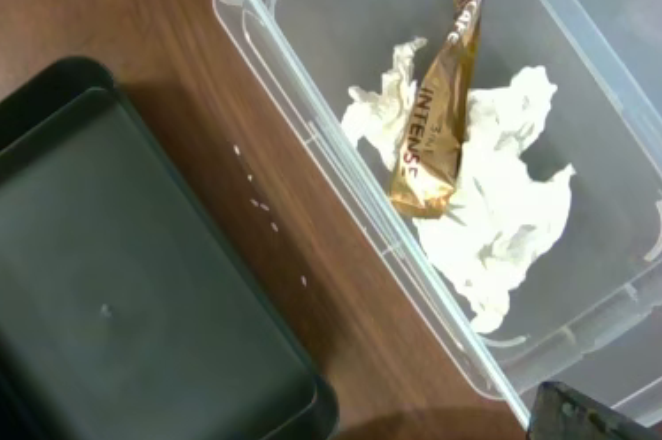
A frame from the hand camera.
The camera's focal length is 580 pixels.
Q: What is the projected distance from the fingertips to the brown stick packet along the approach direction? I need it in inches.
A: ~9.3 in
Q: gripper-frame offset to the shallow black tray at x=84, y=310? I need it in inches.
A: 4.4 in to the left; 5.8 in down; 9.2 in forward
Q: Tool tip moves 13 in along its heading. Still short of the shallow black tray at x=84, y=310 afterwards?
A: no
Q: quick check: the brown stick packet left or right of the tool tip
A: right
